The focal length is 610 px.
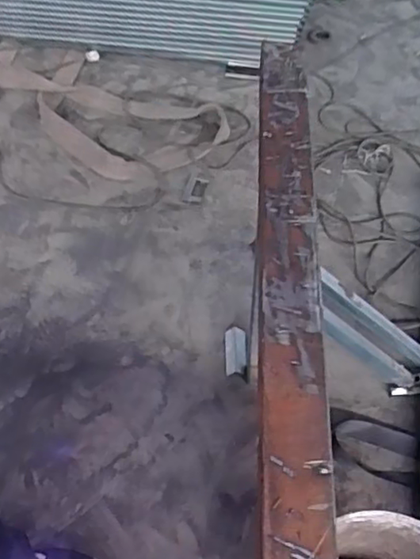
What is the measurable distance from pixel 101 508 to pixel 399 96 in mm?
1536

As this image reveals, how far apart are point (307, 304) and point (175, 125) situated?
1342 millimetres

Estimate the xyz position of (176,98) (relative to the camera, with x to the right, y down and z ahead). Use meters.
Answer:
(-0.106, -0.576, 2.061)

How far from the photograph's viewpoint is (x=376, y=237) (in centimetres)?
169.8

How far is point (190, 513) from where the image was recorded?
1246 mm

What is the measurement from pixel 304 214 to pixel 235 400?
2.116 feet

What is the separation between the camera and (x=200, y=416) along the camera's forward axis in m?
1.360

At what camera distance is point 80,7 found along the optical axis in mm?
2161

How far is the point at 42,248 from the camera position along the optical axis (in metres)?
1.690

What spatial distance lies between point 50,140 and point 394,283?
1.118 meters

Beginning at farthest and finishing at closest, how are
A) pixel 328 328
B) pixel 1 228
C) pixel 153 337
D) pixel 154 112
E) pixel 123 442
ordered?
pixel 154 112 > pixel 1 228 > pixel 153 337 > pixel 123 442 > pixel 328 328

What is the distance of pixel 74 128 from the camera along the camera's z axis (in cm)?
196.8

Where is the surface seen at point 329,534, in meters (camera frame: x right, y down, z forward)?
(0.123, 0.264, 0.597)

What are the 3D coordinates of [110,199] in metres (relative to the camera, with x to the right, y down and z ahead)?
(-0.287, -0.225, 1.827)

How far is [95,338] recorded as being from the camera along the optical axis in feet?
5.018

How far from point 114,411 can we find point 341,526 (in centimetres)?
65.2

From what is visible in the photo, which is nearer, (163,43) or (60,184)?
(60,184)

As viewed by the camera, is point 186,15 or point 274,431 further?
point 186,15

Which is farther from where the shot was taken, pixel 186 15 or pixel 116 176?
pixel 186 15

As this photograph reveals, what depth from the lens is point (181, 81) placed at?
210.5cm

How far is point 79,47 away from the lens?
220.2 cm

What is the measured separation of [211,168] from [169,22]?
0.620 meters

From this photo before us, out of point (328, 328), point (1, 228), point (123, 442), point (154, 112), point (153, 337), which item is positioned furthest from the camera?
point (154, 112)
